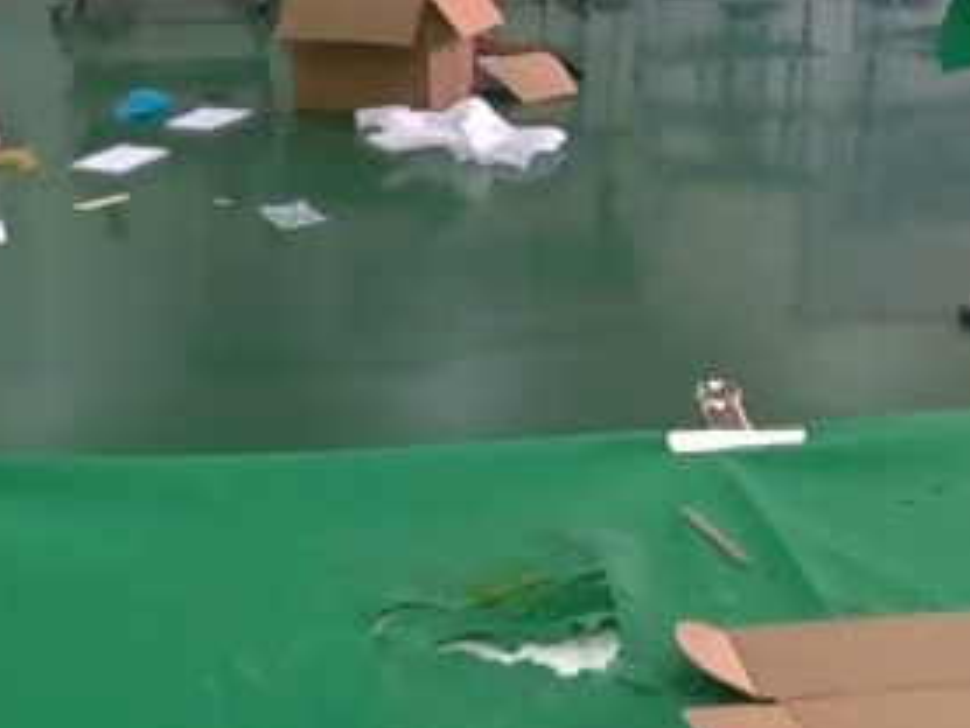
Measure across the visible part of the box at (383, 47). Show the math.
Physical size ≈ 61.7 cm
Endpoints: (288, 47), (470, 47)
Apparent size = 470 - 288 = 182 px
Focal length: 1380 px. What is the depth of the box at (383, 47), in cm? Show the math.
Distance = focal length × physical size / apparent size = 1380 × 61.7 / 182 = 467.8 cm
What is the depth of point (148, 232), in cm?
351.1
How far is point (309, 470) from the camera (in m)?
0.724
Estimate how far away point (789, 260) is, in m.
3.195
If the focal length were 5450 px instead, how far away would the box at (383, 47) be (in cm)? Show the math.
Distance = focal length × physical size / apparent size = 5450 × 61.7 / 182 = 1847.6 cm
